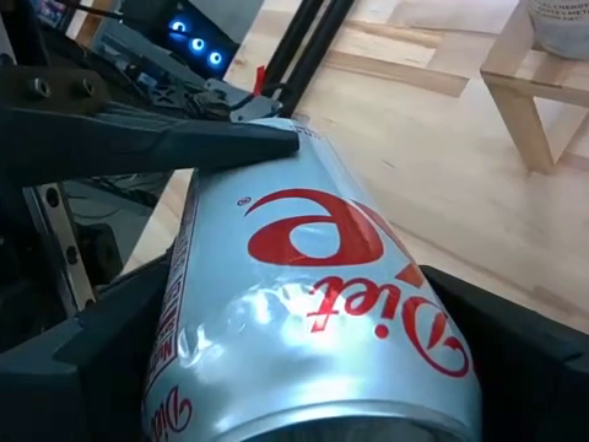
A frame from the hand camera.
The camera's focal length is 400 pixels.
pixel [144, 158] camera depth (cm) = 10.9
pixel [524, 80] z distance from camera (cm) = 22.4
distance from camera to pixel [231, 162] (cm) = 11.3
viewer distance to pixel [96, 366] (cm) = 6.1
